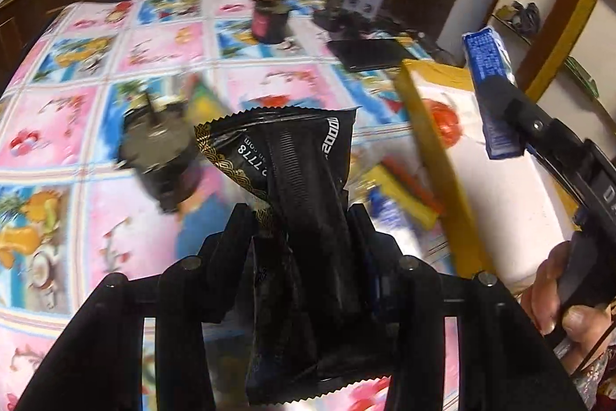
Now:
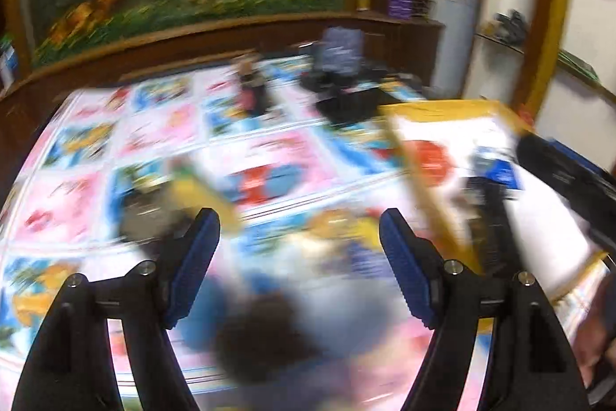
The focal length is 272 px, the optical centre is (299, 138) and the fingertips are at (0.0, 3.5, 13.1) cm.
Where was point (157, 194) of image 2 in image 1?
[165, 114]
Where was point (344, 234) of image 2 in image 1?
[360, 178]
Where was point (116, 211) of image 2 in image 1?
[113, 131]
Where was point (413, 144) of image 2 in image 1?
[427, 103]
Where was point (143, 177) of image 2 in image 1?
[144, 95]
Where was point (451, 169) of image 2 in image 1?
[460, 135]
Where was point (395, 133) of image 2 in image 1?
[410, 88]
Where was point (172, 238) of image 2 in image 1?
[182, 164]
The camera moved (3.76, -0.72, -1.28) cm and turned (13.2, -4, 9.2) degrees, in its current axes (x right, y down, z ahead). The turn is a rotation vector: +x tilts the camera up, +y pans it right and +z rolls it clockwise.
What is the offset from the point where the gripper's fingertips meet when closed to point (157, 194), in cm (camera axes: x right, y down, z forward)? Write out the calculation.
Same point in image 1: (165, 114)
Lens distortion: too large to triangulate
Estimated depth ~ 21.5 cm
Right of the camera ~ -12.7 cm
Down from the camera ~ 4.9 cm
From the fingertips = (right, down, depth) - fingertips = (-12.7, 4.9, 21.5) - (0.0, 3.5, 13.1) = (-12.7, 1.4, 8.4) cm
Would closing now pinch that exact spot? no
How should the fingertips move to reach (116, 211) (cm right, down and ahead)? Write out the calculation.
Same point in image 1: (113, 131)
Lens distortion: too large to triangulate
Estimated depth ~ 25.9 cm
Right of the camera ~ -21.6 cm
Down from the camera ~ 8.6 cm
From the fingertips = (right, down, depth) - fingertips = (-21.6, 8.6, 25.9) - (0.0, 3.5, 13.1) = (-21.6, 5.1, 12.8) cm
Would closing now pinch that exact spot? no
